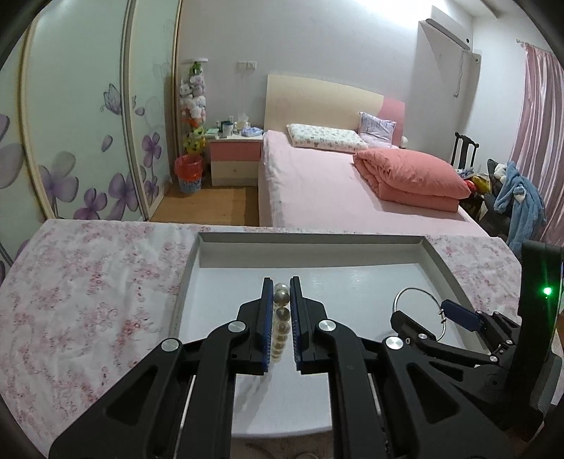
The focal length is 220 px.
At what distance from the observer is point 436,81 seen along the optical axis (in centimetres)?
162.4

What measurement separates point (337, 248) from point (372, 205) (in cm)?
88.3

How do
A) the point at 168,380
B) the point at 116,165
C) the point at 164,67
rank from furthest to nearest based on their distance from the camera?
the point at 164,67, the point at 116,165, the point at 168,380

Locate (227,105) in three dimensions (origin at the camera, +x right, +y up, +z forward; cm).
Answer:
(-50.5, 115.3, 175.8)

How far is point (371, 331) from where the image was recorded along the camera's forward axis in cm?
19.4

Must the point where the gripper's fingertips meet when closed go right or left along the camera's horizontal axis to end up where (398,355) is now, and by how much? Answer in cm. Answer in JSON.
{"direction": "right", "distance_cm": 3.9}

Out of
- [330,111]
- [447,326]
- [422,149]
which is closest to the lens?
[447,326]

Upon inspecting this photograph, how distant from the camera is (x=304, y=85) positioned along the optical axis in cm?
166.6

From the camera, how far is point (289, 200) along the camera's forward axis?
0.987 metres

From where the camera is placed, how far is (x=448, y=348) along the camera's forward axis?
0.305 ft

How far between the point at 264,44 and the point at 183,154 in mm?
1288

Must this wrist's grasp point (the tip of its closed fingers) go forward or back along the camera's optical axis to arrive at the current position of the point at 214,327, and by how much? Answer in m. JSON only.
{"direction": "forward", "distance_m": 0.054}

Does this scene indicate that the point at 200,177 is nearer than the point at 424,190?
No

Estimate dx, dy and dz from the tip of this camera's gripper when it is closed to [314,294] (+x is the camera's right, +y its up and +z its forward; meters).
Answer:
(0.036, -0.037, 0.098)

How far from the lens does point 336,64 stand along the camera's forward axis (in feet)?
5.218

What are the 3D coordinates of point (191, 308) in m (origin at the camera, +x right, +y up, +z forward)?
(-0.090, -0.079, 0.194)

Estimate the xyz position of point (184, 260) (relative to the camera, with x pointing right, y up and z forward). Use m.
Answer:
(-0.120, -0.038, 0.248)

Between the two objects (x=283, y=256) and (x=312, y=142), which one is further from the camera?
(x=312, y=142)

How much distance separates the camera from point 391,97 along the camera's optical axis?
1783mm

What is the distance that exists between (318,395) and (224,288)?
5.65 inches

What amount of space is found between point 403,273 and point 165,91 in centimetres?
204.4

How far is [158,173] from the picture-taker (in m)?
1.569

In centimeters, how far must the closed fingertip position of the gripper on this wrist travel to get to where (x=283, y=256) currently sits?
12.9

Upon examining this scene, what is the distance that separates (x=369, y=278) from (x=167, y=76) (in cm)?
208.9

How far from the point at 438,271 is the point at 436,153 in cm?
286.5

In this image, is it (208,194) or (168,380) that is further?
(208,194)

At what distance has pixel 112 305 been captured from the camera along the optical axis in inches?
6.92
